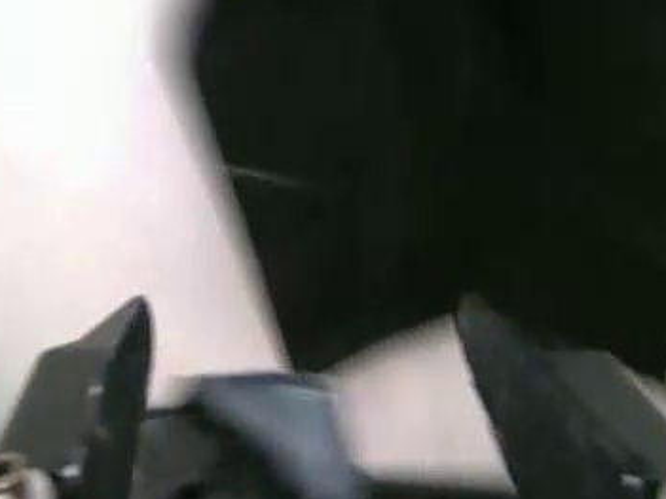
### The point at <372, 183> — depth (centimeters)? Leave out the unit.
42.5

### What's the z-distance of the point at <450, 158> from the camera (centimeters)? Leave out the unit.
40.2

### What distance is the point at <572, 205> from the camera at (centimeters)? Leave out the unit.
39.1

### Is the point at <422, 103> farther from the camera than the point at <44, 46>? True or false?
False.

### What distance separates the point at <222, 245> from the camera (centimeters)? Leave out the unit.
54.3

### If I drew a straight line from the point at <572, 205> to the point at <31, 152>, how long would it be (centimeters)? Leave out the unit.
47.0

### Need depth of the point at <31, 152> from the camera. In centimeters, please. Leave out the unit.
57.1

